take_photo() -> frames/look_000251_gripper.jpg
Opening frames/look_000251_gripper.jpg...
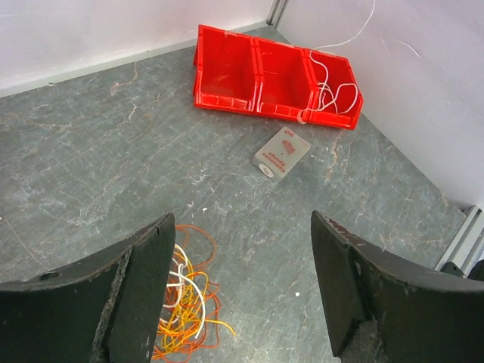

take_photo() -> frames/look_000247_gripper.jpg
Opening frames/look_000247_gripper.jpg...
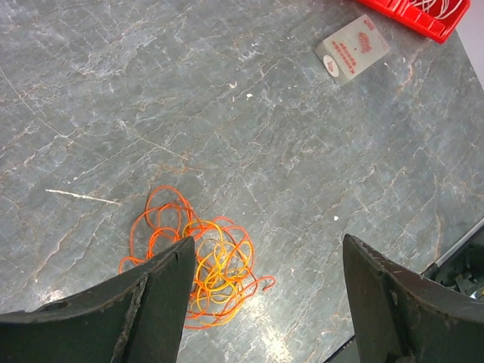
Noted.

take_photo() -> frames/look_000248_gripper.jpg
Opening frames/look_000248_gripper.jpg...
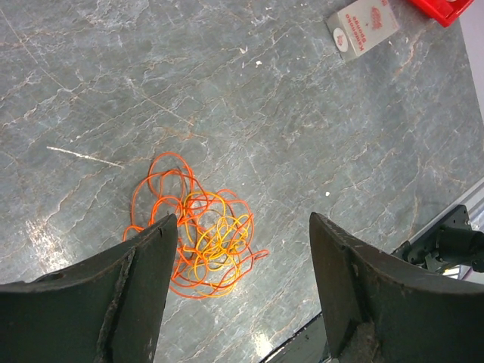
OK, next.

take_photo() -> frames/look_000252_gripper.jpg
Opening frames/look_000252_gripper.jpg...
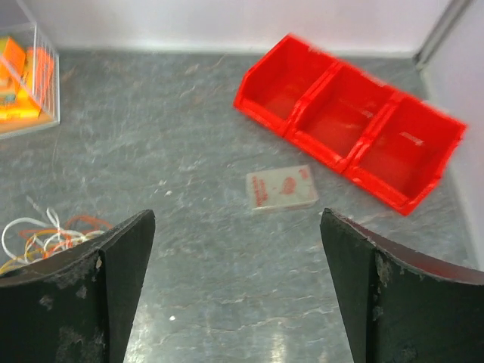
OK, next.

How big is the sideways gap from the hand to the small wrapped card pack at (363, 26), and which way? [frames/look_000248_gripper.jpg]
right: 174 millimeters
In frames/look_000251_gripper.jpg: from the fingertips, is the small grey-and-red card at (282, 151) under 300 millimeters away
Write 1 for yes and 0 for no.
0
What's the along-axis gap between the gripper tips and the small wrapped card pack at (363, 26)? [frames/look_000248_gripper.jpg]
365 millimeters
